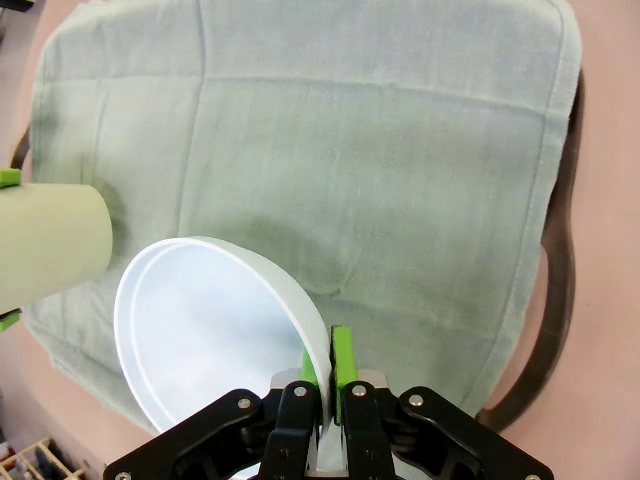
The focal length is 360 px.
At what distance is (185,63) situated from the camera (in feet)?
0.626

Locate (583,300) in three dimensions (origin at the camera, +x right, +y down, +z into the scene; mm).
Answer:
(131, 27, 148)

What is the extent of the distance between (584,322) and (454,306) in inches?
2.87

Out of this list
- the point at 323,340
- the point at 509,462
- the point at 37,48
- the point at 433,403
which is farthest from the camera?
the point at 37,48

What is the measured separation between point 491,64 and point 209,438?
17.3 cm

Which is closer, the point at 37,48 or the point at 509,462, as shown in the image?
the point at 509,462

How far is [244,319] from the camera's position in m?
0.170

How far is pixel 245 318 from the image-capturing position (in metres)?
0.169

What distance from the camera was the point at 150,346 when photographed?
172mm

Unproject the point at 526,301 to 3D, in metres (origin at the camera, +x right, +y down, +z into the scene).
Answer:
(0.091, 0.024, 0.143)

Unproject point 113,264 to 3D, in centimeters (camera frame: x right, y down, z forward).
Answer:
(-15.4, 1.3, 23.9)

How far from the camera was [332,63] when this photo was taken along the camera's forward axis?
163 millimetres

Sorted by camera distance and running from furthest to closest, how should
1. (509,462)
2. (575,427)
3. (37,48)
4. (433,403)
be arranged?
(37,48) > (575,427) > (433,403) > (509,462)

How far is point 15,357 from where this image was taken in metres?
0.363

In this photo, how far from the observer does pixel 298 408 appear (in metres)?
0.094

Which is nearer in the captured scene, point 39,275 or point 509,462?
point 509,462

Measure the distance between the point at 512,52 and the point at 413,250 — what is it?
0.102m

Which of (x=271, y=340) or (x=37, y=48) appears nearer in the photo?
(x=271, y=340)

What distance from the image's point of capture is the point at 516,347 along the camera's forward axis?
151mm

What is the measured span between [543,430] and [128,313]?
0.767 ft

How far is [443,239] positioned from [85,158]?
0.851 ft

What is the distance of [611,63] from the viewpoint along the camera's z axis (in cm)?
12.4
